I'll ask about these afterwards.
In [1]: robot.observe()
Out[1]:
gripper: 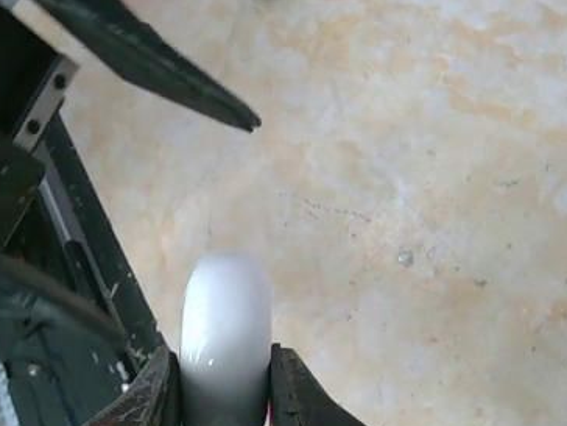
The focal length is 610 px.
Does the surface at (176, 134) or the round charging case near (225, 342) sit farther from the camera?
the surface at (176, 134)
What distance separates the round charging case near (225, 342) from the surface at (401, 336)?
22.4 cm
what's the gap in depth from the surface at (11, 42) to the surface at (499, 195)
11.3 cm
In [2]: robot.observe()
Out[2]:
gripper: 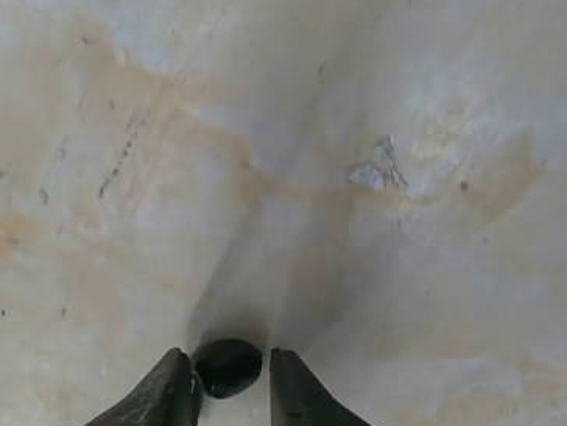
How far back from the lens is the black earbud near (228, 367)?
14.9 cm
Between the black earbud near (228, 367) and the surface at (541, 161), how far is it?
8.5 cm
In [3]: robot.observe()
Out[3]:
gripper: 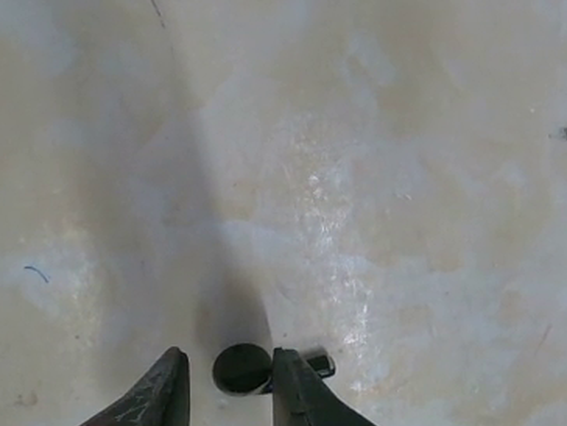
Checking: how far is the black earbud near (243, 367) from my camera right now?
15.8 cm
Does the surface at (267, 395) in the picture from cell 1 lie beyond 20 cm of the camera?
no
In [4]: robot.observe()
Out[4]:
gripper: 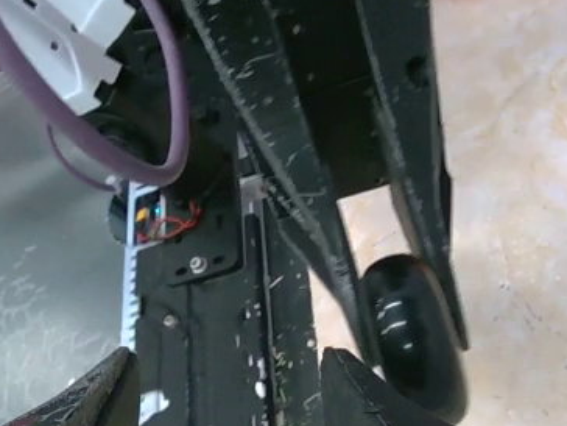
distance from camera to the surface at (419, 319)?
15.2 cm
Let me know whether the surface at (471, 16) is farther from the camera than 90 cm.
no
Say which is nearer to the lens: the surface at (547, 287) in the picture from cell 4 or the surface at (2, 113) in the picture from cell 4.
the surface at (547, 287) in the picture from cell 4
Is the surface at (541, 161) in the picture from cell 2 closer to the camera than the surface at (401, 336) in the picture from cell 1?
yes
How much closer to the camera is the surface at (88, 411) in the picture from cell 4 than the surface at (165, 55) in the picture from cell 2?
3.0 cm
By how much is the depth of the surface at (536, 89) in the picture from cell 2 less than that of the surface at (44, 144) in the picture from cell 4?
55.0 cm
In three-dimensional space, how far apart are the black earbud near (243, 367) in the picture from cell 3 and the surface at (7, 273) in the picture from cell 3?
6.4 cm
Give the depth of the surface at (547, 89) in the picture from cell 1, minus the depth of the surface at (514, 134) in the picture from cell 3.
16.7 cm
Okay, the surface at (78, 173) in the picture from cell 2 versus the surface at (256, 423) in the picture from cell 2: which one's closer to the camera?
the surface at (78, 173) in the picture from cell 2
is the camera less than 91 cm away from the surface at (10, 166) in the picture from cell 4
yes
